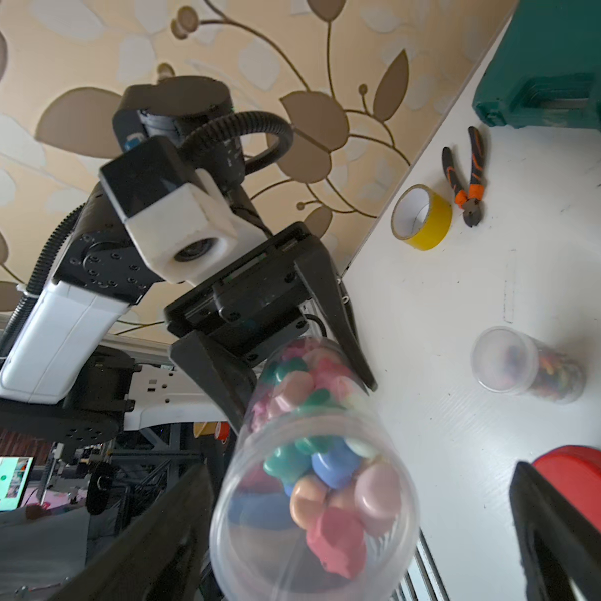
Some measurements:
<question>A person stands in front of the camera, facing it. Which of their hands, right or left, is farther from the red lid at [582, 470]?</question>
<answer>right</answer>
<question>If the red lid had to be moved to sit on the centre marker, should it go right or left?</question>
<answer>left</answer>
